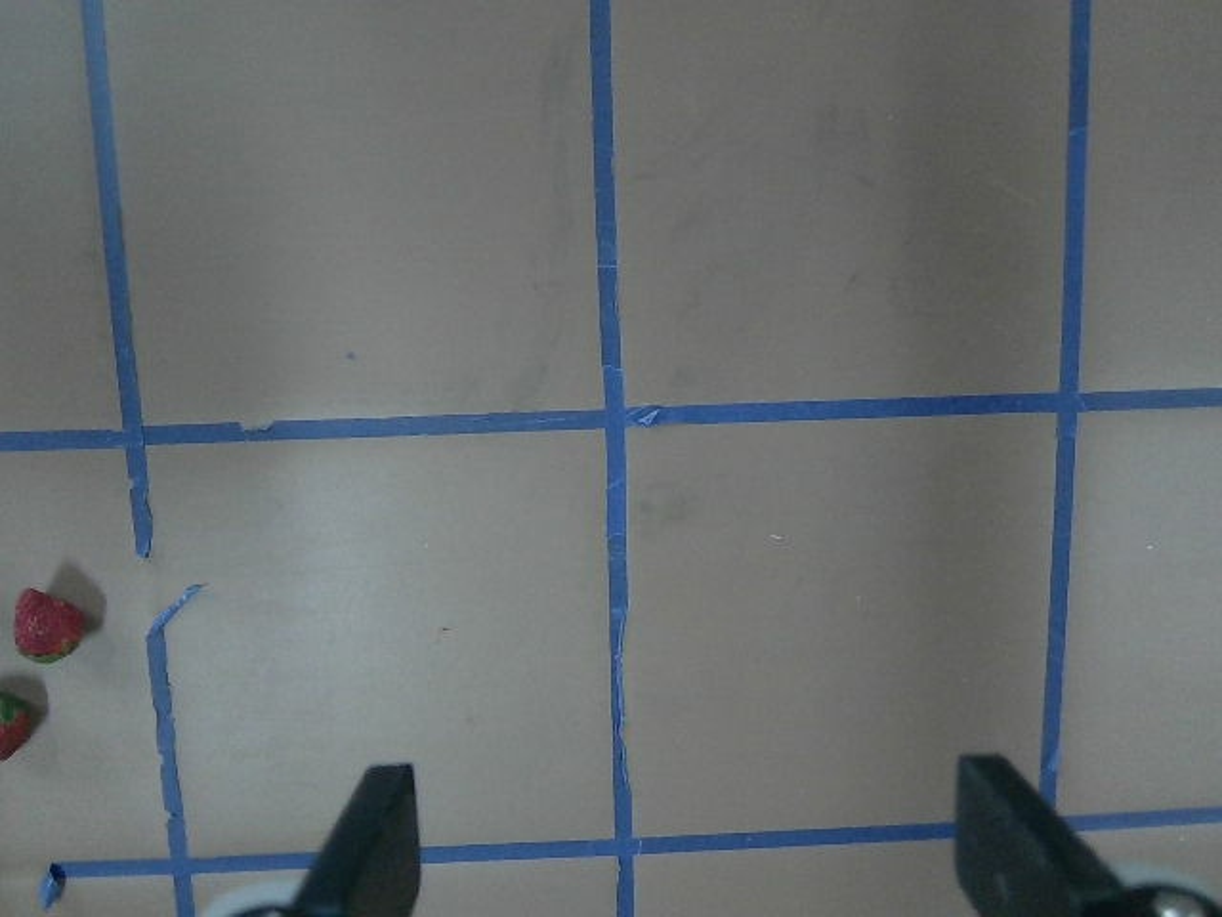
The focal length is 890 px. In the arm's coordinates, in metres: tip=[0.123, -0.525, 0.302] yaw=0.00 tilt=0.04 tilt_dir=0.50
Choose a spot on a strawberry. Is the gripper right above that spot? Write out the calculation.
Strawberry: at (48, 625)
Spot straight below the gripper: (622, 525)
Offset right in the image ≈ -0.283 m
Offset up in the image ≈ -0.037 m
Image right, in the arm's axes = (cos(yaw), sin(yaw)) = (cos(0.00), sin(0.00)) = (1.000, 0.000)
Image up, in the arm's axes = (-sin(yaw), cos(yaw)) = (0.000, 1.000)
Move = offset right × image right + offset up × image up = -0.283 × (1.000, 0.000) + (-0.037) × (0.000, 1.000) = (-0.283, -0.037) m
New position = tip + move = (0.123, -0.525) + (-0.283, -0.037) = (-0.160, -0.562) m
Distance to move = √((-0.283)² + (-0.037)²) = 0.285 m
Lined up (within 0.02 m)? 0.285 ≥ 0.02, so no
